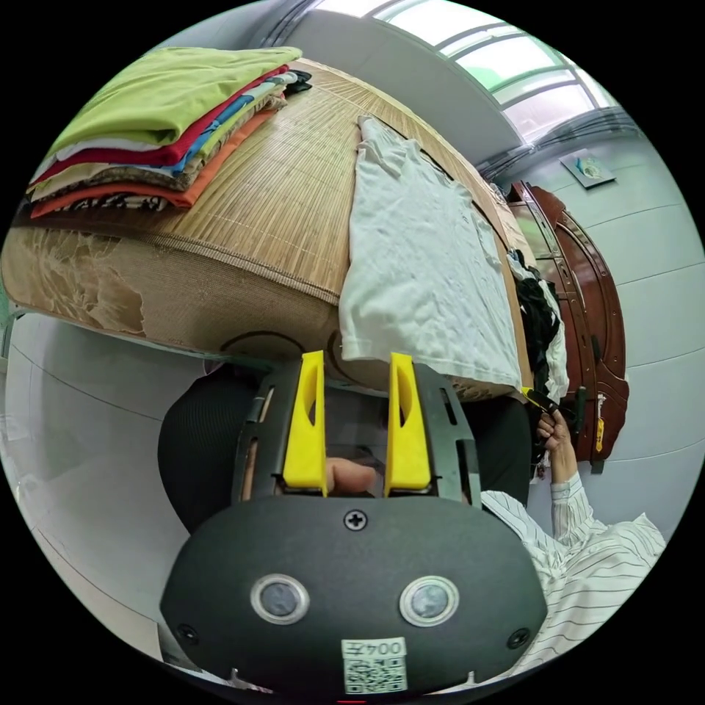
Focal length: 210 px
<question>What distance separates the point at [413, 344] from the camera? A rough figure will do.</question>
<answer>375 mm</answer>
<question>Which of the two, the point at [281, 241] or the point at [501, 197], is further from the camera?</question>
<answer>the point at [501, 197]</answer>
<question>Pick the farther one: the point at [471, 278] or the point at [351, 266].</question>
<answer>the point at [471, 278]</answer>
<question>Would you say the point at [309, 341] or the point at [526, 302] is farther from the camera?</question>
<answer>the point at [526, 302]</answer>
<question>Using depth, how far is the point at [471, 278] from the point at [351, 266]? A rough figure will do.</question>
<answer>495 mm</answer>
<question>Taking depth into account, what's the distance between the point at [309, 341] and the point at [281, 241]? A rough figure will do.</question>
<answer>163 mm</answer>
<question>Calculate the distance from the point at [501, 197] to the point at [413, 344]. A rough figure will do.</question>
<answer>2963 mm</answer>
